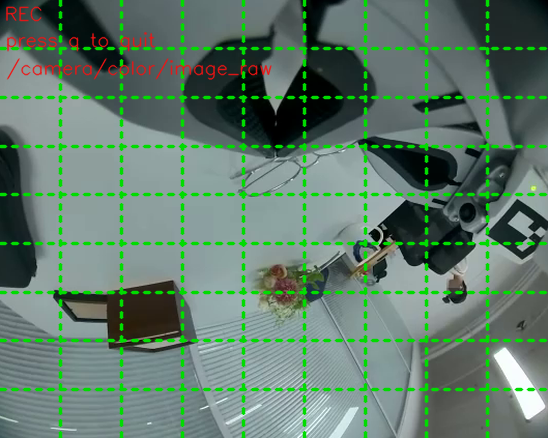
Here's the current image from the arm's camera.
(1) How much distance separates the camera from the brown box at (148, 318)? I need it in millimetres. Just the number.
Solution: 175
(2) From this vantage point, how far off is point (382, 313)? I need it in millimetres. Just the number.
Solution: 1771
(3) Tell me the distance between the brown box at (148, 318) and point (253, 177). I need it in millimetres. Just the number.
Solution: 260
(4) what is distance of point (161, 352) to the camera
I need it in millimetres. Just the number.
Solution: 408
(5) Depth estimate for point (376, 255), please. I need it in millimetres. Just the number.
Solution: 1425
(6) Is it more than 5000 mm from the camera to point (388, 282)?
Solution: no
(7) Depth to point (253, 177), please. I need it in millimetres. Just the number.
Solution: 164
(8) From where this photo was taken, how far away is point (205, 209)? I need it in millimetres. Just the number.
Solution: 167
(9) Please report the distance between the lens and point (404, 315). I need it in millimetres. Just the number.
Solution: 2109
